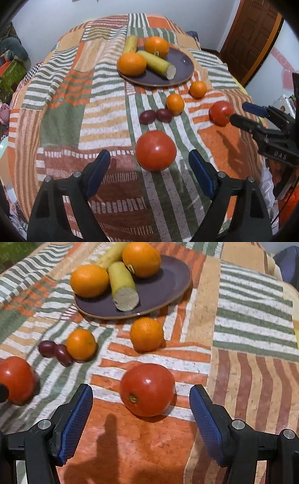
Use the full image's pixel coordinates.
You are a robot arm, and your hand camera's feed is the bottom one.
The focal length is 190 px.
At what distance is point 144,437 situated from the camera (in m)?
0.149

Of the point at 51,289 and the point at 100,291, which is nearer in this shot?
the point at 100,291

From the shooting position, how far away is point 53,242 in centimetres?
44.7

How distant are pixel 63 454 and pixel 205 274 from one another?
0.320 meters

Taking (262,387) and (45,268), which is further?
(45,268)

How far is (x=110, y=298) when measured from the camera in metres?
0.276

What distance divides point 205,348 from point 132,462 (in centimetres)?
13.5

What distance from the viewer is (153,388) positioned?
142 millimetres

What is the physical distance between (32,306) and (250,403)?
38.0 cm

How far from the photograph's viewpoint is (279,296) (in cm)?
25.5

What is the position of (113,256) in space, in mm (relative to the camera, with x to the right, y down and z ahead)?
(-65, -194, 293)

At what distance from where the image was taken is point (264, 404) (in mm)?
153

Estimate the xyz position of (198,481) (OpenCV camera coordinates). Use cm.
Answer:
(4.2, 10.0, 13.0)

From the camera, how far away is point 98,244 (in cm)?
39.6

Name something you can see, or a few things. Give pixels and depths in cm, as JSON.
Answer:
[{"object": "striped cloth", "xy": [250, 324], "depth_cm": 21.9}, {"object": "dark purple plate", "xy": [169, 281], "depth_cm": 26.9}]

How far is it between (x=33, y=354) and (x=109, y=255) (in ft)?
0.722

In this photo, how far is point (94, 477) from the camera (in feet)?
0.399

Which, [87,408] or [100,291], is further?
[100,291]
